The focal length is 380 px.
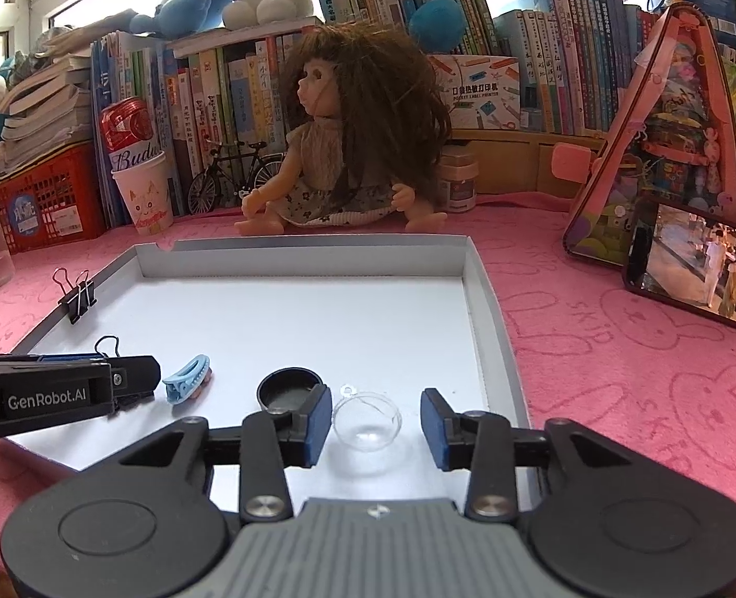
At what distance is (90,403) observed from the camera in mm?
115

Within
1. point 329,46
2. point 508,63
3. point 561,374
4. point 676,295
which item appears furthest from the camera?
point 508,63

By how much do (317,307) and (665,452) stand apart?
0.234 metres

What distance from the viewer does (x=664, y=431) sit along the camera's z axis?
149mm

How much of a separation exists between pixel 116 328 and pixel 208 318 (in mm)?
80

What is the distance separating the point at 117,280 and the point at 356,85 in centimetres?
27.7

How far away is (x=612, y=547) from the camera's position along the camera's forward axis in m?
0.040

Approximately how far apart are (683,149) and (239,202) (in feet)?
1.685

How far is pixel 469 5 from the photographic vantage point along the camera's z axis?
401 mm

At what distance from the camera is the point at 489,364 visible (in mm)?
192

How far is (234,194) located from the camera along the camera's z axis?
0.493 m

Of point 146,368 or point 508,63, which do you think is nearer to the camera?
point 146,368

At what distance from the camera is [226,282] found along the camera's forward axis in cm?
30.7

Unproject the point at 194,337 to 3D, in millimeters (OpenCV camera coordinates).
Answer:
(-117, 26, 244)

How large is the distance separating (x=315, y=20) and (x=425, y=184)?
0.266 metres

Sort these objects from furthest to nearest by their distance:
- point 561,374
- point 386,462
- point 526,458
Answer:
1. point 561,374
2. point 386,462
3. point 526,458

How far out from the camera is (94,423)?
174 millimetres

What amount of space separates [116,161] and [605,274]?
21.66 inches

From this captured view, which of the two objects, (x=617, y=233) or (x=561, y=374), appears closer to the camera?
(x=561, y=374)

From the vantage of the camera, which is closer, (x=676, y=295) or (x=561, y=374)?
(x=561, y=374)

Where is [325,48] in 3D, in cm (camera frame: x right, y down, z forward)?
(-4.2, -23.7, 31.2)

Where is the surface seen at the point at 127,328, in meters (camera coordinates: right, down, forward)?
(-0.183, 0.022, 0.255)

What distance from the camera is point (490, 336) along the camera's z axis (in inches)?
7.84
